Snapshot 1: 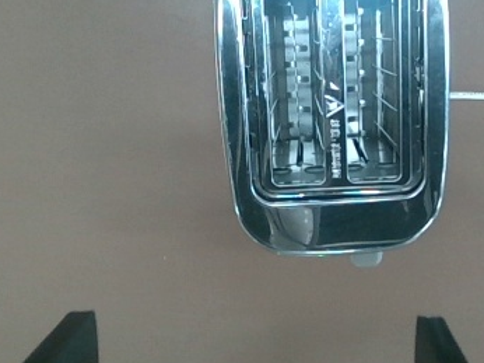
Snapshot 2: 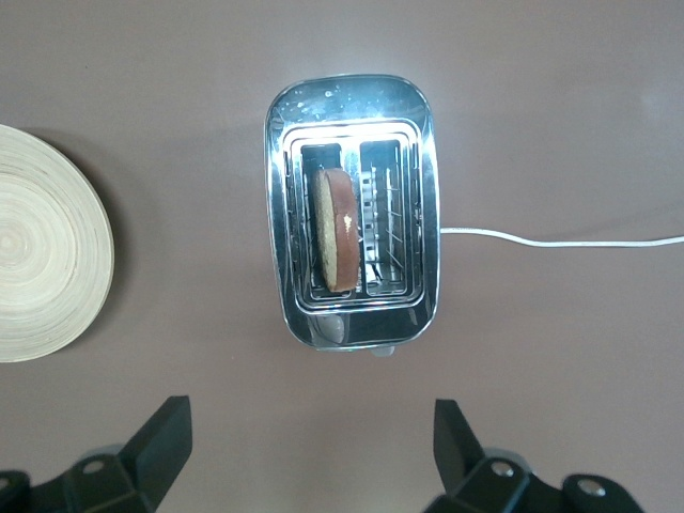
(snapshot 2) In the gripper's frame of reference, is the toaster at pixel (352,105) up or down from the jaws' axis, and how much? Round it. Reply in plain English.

According to the wrist camera, the toaster at pixel (352,105) sits relative to the claw's center line at 7in up.

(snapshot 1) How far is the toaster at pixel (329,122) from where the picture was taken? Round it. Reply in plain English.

The toaster at pixel (329,122) sits 15in from the camera.

